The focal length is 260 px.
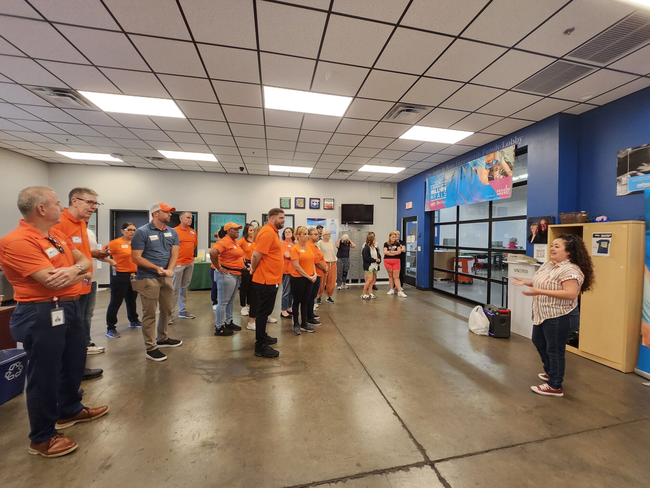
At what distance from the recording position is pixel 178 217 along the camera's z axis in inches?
313

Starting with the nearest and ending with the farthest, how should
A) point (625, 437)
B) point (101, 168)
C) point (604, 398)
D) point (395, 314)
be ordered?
point (625, 437) → point (604, 398) → point (395, 314) → point (101, 168)

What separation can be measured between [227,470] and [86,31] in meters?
3.84

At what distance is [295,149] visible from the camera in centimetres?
563

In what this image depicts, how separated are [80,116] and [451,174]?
7300mm

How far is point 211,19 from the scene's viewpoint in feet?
7.45

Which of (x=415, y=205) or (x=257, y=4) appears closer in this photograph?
(x=257, y=4)

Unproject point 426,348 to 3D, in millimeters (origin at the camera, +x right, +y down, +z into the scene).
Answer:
(1315, 1353, 3365)

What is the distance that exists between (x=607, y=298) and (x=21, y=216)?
12.1 m

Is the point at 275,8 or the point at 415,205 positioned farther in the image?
the point at 415,205

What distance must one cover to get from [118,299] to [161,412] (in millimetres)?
2260

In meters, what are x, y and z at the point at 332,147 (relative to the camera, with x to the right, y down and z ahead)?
(0.16, -2.05, 5.53)

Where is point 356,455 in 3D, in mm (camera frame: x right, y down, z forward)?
(203, 1371, 1677)

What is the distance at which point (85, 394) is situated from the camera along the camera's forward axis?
230cm

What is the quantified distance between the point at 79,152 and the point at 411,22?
7620 millimetres

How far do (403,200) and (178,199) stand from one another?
22.9 feet

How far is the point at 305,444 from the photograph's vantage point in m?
1.77

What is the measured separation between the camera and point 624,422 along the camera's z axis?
204 cm

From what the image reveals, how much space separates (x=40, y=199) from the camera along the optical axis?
1.57 metres

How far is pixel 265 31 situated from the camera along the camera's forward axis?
94.6 inches

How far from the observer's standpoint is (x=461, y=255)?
6.54 meters

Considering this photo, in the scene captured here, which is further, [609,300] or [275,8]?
[609,300]

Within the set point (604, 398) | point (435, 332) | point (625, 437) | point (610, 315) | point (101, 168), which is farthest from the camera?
point (101, 168)
